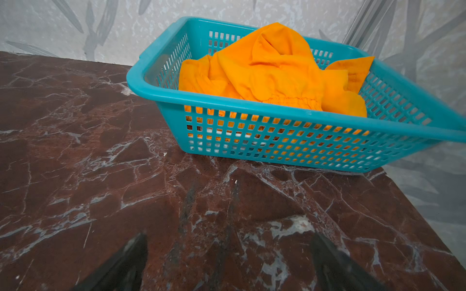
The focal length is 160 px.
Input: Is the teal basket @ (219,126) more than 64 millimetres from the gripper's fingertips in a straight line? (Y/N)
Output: Y
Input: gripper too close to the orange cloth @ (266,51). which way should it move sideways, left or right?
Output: left
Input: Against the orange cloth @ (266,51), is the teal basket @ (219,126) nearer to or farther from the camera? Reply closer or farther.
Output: closer
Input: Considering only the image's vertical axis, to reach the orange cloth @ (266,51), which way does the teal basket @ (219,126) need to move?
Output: up
